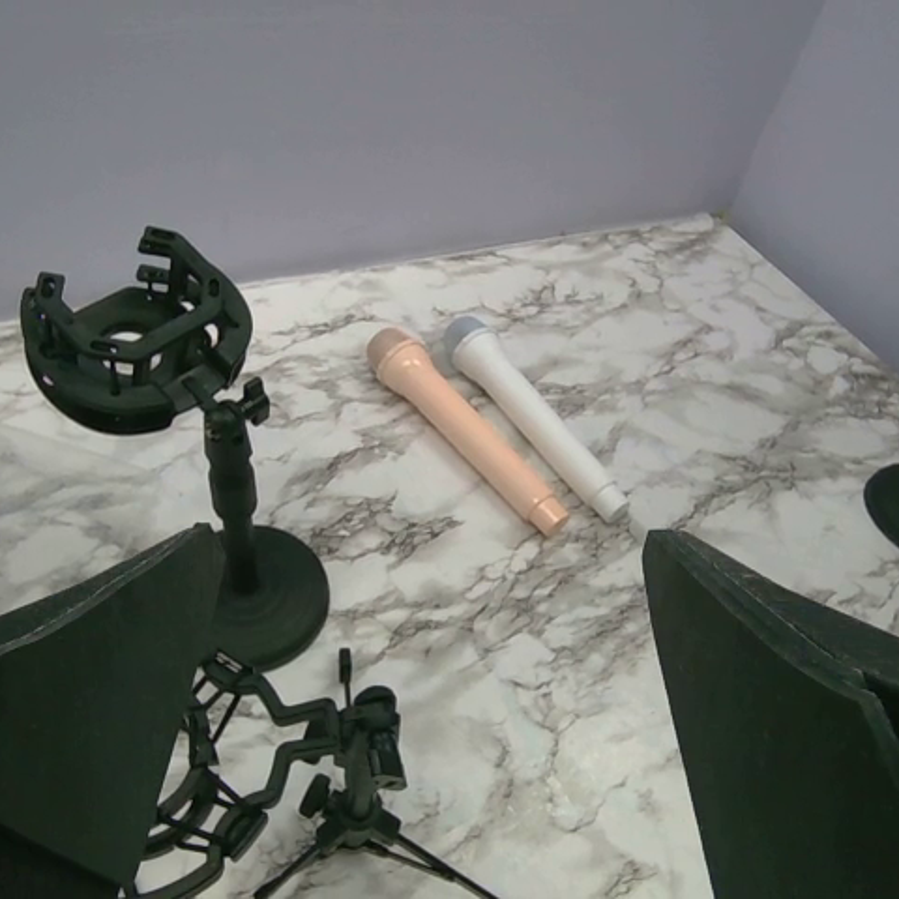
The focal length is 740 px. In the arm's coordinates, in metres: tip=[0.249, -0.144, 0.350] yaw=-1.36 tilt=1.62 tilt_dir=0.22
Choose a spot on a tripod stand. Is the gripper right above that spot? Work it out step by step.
Tripod stand: at (356, 823)
Where the gripper would land: (379, 789)
Gap right in the picture ≈ -0.003 m
Gap up in the picture ≈ 0.026 m (as if seen from straight overhead; perspective puts the point's pixel below the landing spot)
Picture right, in the arm's axes = (cos(yaw), sin(yaw)) = (cos(-1.36), sin(-1.36)) = (0.209, -0.978)
Picture up, in the arm's axes = (-sin(yaw), cos(yaw)) = (0.978, 0.209)
Move = gap right · picture right + gap up · picture up = -0.003 · (0.209, -0.978) + 0.026 · (0.978, 0.209) = (0.025, 0.008) m
New position = tip + move = (0.249, -0.144) + (0.025, 0.008) = (0.274, -0.136) m
Distance to move = √(0.025² + 0.008²) = 0.026 m
Lined up (within 0.02 m)? 0.026 ≥ 0.02, so no
